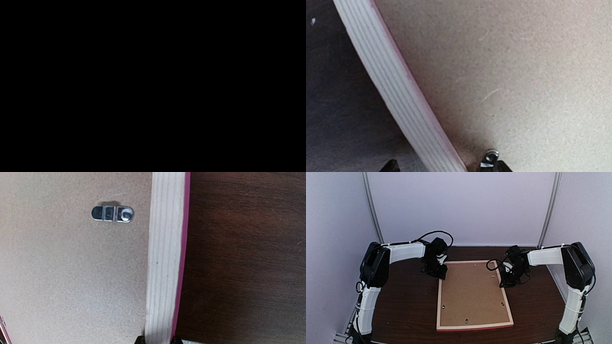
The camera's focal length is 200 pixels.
The distance from the fingertips to the small raised metal clip @ 485,165 is 0.02 metres.
